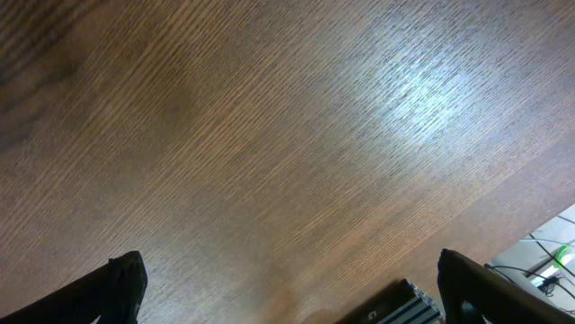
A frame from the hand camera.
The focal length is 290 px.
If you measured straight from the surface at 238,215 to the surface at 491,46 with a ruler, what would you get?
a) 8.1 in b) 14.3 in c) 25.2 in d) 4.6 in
a)
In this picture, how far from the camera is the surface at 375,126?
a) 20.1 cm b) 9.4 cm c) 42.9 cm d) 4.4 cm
a)
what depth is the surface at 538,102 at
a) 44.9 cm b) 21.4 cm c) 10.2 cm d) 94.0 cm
b)
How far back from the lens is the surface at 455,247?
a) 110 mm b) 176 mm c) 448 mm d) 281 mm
d)
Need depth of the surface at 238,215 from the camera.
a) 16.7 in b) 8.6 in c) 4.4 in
b)
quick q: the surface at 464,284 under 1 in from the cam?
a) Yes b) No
b)
